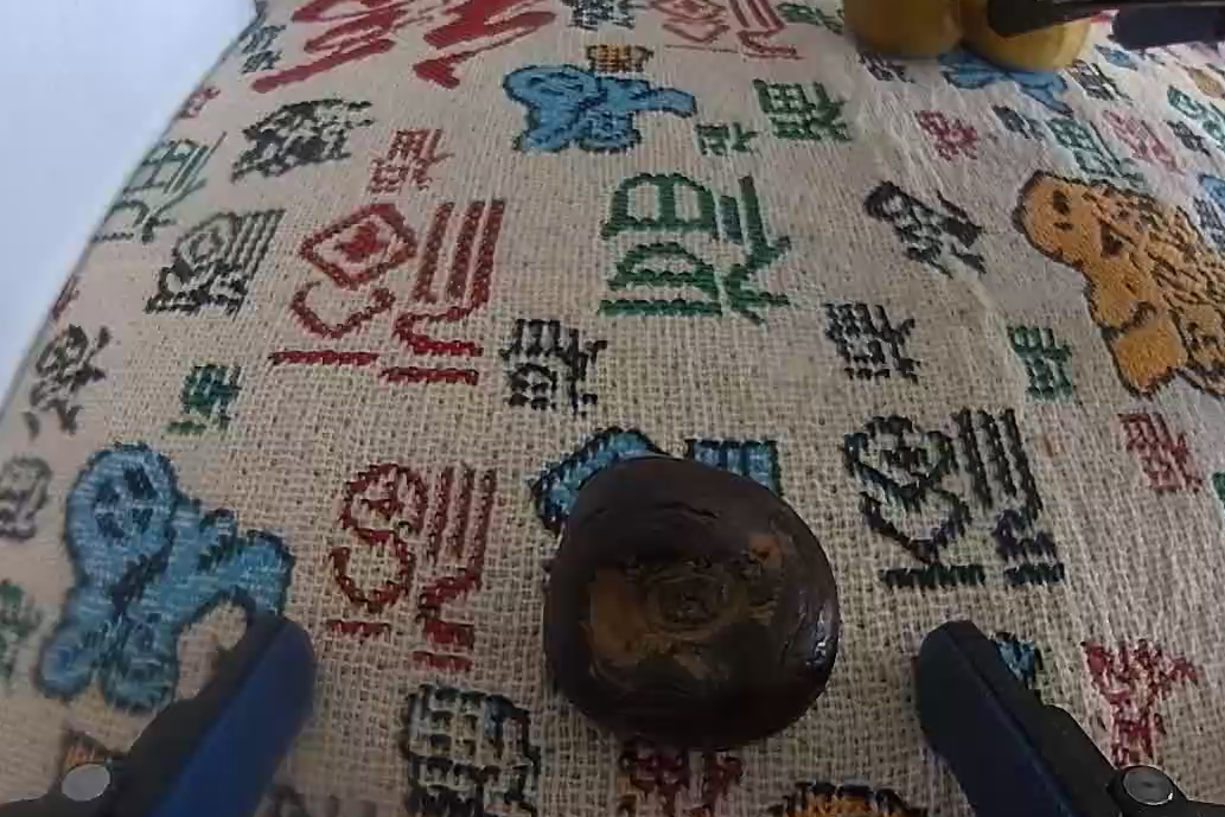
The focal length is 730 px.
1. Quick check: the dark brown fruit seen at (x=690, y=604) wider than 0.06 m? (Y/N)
N
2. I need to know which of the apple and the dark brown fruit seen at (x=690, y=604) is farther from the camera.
The more distant is the apple.
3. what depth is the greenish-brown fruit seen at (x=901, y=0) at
Somewhere near 0.211 m.
